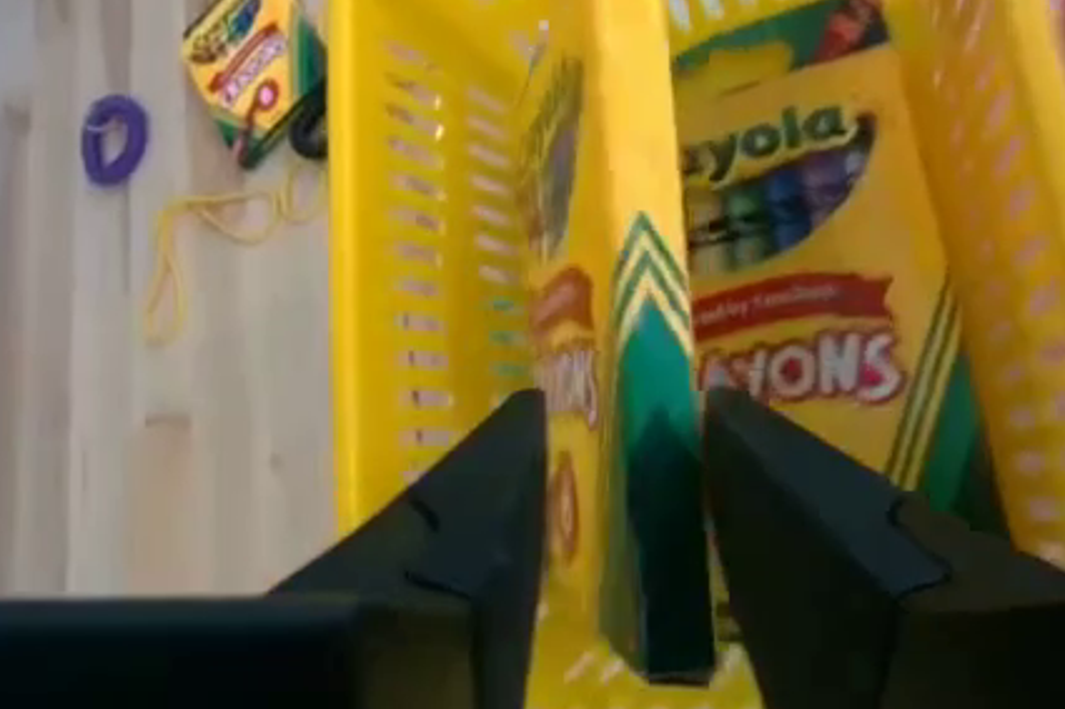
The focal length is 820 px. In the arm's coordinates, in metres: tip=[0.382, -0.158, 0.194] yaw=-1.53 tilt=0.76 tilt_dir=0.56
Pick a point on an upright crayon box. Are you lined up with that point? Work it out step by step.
Upright crayon box: pixel (620, 351)
Going straight down, the gripper lands at: (643, 436)
Gap right in the image ≈ 0.000 m
Gap up in the image ≈ 0.009 m
Image right, in the arm's axes = (cos(yaw), sin(yaw)) = (cos(-1.53), sin(-1.53)) = (0.041, -0.999)
Image up, in the arm's axes = (-sin(yaw), cos(yaw)) = (0.999, 0.041)
Move = gap right × image right + gap up × image up = 0.000 × (0.041, -0.999) + 0.009 × (0.999, 0.041) = (0.009, 0.000) m
New position = tip + move = (0.382, -0.158) + (0.009, 0.000) = (0.391, -0.158) m
Distance to move = √(0.009² + 0.000²) = 0.009 m
Lined up (within 0.02 m)? 0.009 < 0.02, so yes
